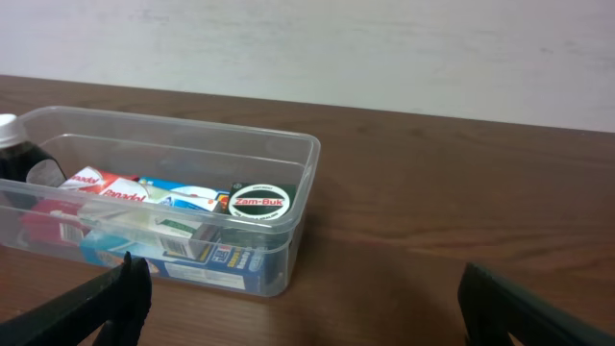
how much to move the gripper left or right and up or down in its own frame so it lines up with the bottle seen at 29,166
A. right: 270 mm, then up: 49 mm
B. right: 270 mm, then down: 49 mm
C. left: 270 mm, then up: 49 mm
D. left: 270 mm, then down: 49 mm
D
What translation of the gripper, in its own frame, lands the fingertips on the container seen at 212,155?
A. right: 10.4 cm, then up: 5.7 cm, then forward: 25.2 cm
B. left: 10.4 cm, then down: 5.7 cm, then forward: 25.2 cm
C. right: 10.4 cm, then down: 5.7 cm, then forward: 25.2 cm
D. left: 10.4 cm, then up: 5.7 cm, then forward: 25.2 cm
B
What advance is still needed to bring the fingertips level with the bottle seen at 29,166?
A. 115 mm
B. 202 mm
B
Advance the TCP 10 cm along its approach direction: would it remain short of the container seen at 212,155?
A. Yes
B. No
A
